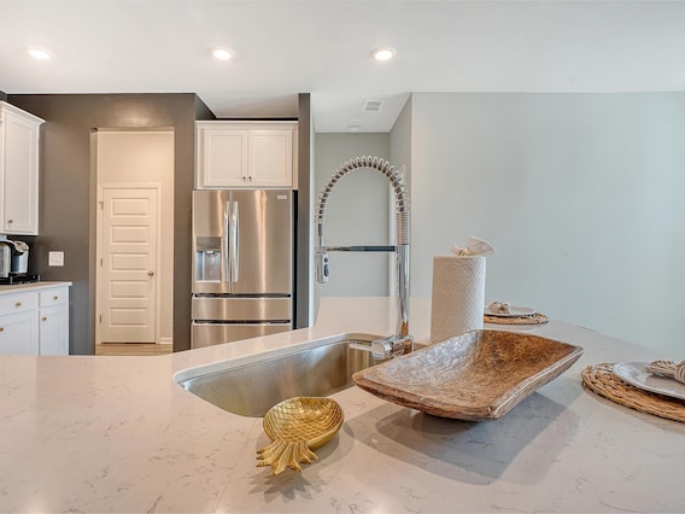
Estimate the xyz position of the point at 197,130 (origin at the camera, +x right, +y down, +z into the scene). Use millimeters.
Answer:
(-1333, -1156, 3292)

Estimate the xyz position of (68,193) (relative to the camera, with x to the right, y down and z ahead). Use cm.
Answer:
(-247, -57, 322)

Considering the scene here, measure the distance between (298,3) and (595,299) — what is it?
10.9 feet

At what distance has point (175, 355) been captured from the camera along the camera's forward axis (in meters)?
0.96

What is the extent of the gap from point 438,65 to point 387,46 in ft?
1.63

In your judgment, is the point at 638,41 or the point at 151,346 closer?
the point at 638,41

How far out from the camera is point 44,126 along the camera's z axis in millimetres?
3208

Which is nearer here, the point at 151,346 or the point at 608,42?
the point at 608,42

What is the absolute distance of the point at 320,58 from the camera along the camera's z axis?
2.62m

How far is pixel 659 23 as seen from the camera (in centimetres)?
223

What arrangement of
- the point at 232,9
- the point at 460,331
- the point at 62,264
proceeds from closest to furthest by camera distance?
the point at 460,331 → the point at 232,9 → the point at 62,264

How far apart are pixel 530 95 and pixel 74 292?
174 inches

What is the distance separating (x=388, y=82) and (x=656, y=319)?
3179 millimetres

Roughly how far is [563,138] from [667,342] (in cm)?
207

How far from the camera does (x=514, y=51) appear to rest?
2520 millimetres

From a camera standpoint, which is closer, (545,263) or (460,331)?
(460,331)

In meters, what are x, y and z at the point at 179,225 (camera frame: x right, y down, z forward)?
(-1.47, -0.29, 3.23)

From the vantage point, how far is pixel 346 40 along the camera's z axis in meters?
2.38

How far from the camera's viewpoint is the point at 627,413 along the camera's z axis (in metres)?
0.65

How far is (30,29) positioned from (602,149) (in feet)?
14.4

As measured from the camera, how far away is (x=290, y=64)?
2.71m

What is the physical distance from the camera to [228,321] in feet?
10.1

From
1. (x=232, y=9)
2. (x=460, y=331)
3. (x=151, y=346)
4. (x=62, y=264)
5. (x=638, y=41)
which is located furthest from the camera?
(x=151, y=346)
